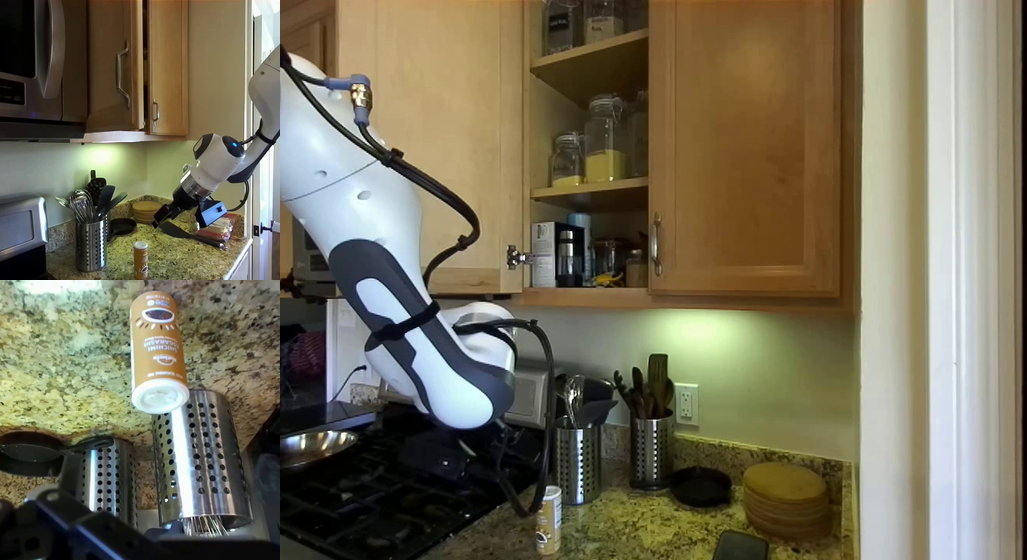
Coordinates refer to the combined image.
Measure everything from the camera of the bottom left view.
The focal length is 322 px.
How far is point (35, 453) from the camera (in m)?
0.633
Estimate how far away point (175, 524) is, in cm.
41.7
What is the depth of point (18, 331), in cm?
36.0
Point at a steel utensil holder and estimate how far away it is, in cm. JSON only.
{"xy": [200, 455], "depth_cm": 41.0}
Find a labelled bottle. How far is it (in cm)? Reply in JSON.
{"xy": [159, 346], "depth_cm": 27.5}
